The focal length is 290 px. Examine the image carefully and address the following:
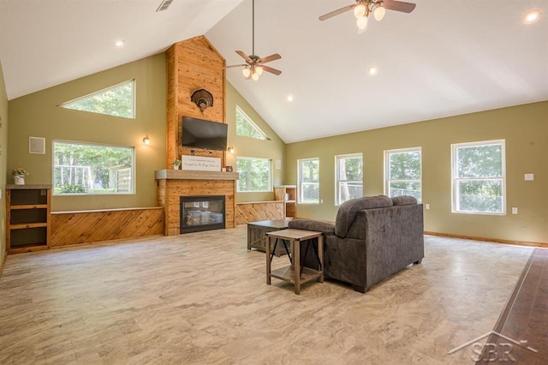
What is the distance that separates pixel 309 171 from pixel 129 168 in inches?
212

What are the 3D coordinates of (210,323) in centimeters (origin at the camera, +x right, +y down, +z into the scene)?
(-53, 117, 237)

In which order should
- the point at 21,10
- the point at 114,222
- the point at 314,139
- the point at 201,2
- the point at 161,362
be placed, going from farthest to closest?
the point at 314,139, the point at 114,222, the point at 201,2, the point at 21,10, the point at 161,362

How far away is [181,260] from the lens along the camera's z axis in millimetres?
4430

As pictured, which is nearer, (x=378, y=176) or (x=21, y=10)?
(x=21, y=10)

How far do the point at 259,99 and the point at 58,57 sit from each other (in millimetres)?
5153

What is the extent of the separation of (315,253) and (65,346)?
2477mm

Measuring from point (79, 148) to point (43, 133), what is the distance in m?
0.65

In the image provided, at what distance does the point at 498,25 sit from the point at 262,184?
22.5ft

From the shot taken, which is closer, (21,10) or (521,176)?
(21,10)

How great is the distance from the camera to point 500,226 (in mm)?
5789

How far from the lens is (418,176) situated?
6988 mm

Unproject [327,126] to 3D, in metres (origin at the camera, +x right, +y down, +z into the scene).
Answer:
(1.58, -1.65, 8.41)

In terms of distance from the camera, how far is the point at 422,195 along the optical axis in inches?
270

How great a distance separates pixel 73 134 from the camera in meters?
5.84

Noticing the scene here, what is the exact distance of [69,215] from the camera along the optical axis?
5469mm

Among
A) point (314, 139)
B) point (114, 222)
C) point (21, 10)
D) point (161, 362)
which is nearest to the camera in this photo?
point (161, 362)

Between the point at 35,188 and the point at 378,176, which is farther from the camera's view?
the point at 378,176

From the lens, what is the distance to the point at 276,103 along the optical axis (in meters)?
8.30

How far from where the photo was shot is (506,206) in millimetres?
5730

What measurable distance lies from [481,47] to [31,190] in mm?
8242

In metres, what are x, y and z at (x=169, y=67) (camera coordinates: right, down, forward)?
(-2.55, -2.82, 7.00)

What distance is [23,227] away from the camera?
16.1 ft
